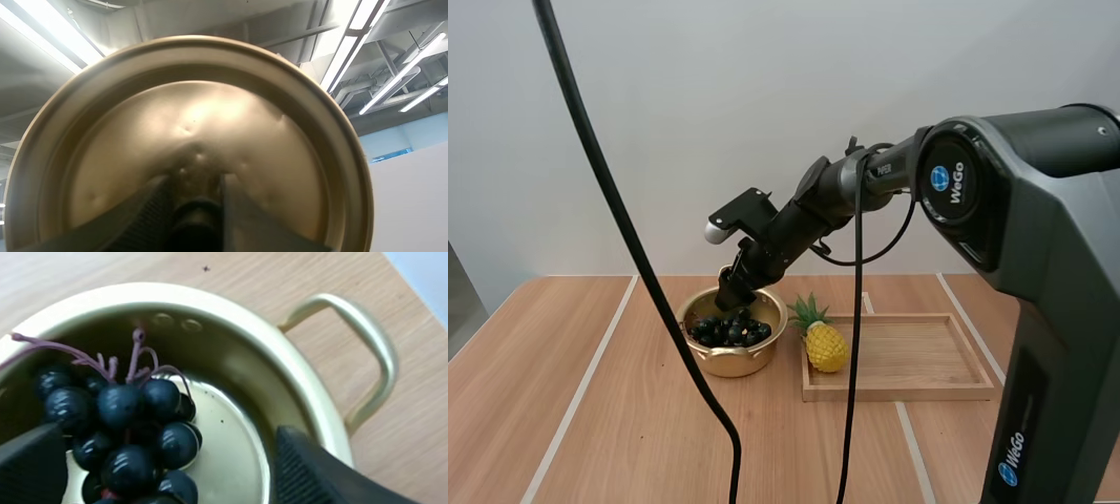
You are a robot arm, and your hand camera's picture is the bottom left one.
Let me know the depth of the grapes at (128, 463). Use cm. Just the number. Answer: 15.0
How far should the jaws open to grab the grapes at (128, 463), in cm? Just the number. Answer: 2.1
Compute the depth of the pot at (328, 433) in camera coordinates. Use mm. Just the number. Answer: 146
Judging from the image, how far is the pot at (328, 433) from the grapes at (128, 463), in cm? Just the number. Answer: 7.9
